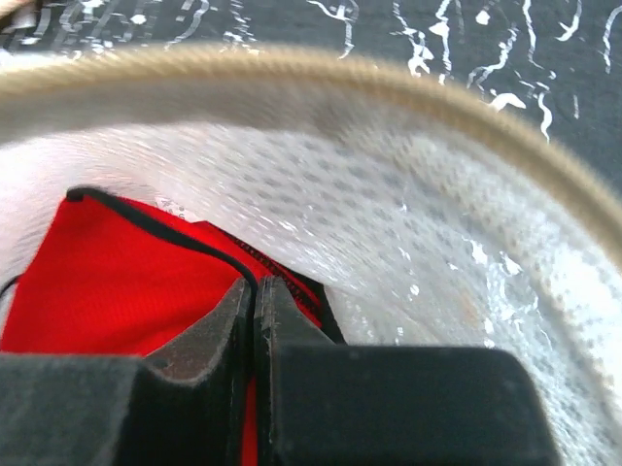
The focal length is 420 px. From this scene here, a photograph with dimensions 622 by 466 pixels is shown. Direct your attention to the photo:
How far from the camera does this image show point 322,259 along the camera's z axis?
0.635ft

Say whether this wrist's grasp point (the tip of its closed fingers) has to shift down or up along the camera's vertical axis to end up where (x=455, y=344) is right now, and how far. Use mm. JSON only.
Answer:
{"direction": "down", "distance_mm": 27}

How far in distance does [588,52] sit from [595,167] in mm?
57

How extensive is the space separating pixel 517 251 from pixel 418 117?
72 mm

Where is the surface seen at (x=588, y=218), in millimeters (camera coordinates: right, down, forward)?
(113, -6, 180)

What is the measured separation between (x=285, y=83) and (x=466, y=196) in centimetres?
10.1

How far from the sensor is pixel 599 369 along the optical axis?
0.17 metres

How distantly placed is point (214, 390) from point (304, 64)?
19.0 cm

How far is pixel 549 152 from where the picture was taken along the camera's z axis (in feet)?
0.63

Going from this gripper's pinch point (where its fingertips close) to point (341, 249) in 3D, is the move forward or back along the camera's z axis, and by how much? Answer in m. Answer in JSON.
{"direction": "forward", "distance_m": 0.045}

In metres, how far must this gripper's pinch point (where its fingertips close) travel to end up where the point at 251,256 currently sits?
0.04

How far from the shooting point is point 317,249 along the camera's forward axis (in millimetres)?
195

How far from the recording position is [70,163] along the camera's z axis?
0.696ft

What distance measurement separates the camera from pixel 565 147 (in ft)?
0.64

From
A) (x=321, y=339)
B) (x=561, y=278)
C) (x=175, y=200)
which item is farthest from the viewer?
(x=175, y=200)

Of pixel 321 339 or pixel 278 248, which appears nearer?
pixel 321 339

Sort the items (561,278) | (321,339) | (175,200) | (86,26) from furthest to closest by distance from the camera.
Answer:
(86,26) → (175,200) → (561,278) → (321,339)

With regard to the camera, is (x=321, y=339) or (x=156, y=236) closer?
(x=321, y=339)

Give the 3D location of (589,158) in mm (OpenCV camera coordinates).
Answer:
(120, -32, 191)

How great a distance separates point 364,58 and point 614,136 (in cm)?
11.7

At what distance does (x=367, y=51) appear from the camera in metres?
0.22

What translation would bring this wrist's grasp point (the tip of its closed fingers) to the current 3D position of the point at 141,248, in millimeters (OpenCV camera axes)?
(-56, -12, 35)

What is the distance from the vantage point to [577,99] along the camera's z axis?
0.652 ft

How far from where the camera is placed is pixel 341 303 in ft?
0.62

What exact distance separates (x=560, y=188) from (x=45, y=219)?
0.792 ft

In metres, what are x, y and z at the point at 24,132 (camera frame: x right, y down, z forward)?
(-0.155, -0.055, 0.216)

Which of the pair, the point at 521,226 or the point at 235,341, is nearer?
the point at 235,341
